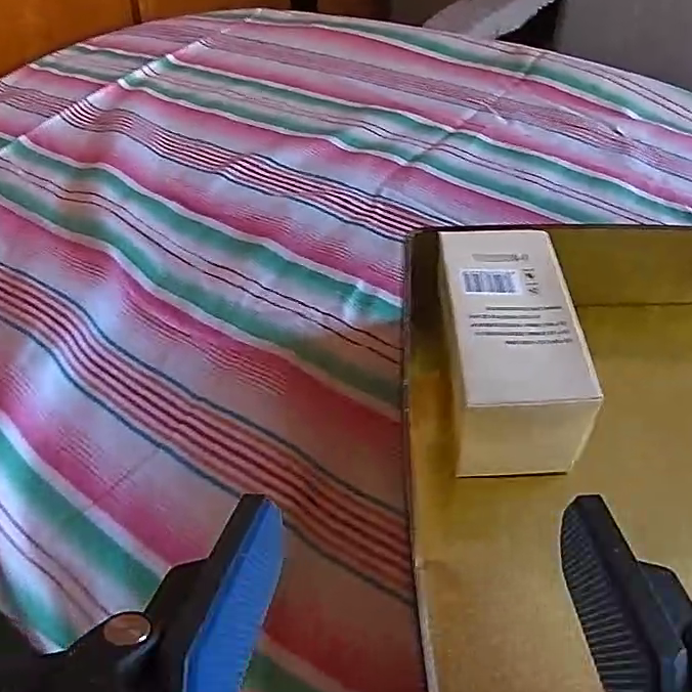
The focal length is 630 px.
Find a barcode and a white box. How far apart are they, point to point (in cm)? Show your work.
Barcode: at (476, 283), depth ≈ 25.9 cm
White box: at (527, 393), depth ≈ 22.2 cm
Offset in the image plane ≈ 4.5 cm
Depth offset = 25.9 − 22.2 = 3.7 cm
Distance = √(offset in the image plane² + depth offset²) = √(4.5² + 3.7²) = 5.8 cm
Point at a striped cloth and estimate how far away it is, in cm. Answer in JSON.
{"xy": [140, 250], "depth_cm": 34.8}
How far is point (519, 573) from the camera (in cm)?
22.8
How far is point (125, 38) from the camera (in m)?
0.609
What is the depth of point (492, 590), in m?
0.224
